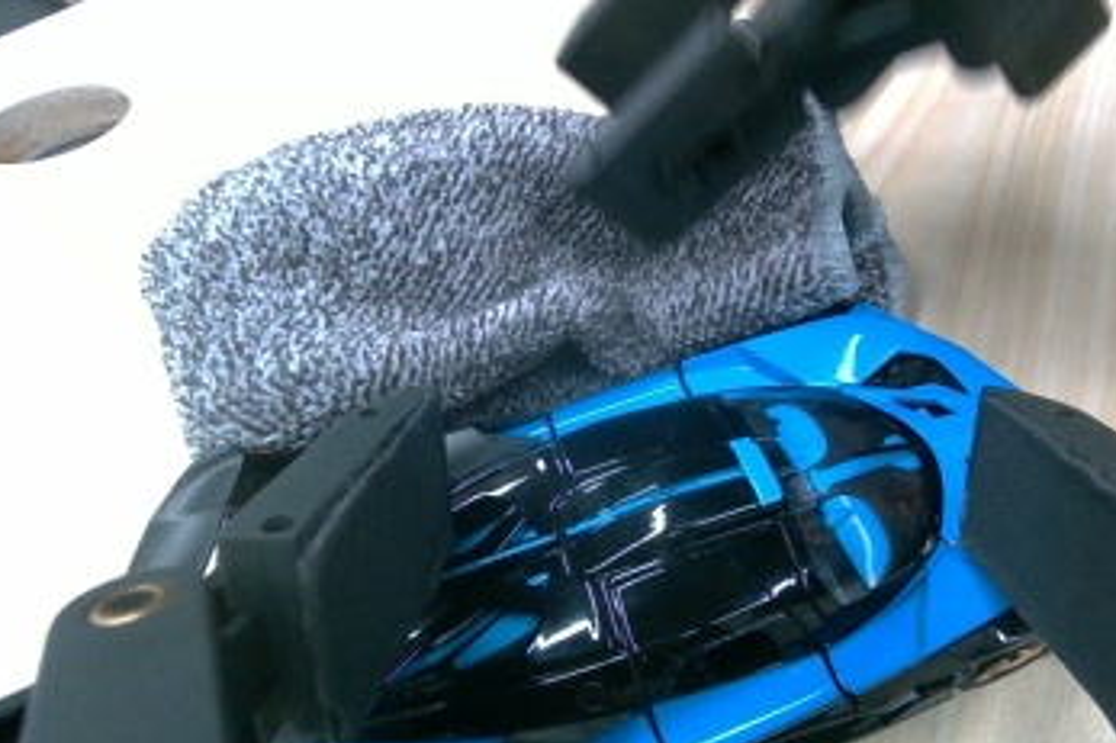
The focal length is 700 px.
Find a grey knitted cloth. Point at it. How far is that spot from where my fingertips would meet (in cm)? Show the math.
Where the fingertips would meet: at (699, 432), depth ~ 11.4 cm
Grey knitted cloth: at (387, 262), depth ~ 12.3 cm
Ahead = object depth - fingertip depth = 12.3 - 11.4 = 0.9 cm
Right of the fingertips ~ -5.4 cm
Down from the fingertips ~ -2.9 cm
Distance = sqrt(ahead**2 + right**2 + down**2) = sqrt(0.9**2 + (-5.4)**2 + (-2.9)**2) = 6.2 cm
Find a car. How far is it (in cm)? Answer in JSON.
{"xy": [718, 599], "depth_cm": 9.4}
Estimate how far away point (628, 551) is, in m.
0.10
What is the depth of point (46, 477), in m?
0.14
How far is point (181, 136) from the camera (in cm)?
22.7
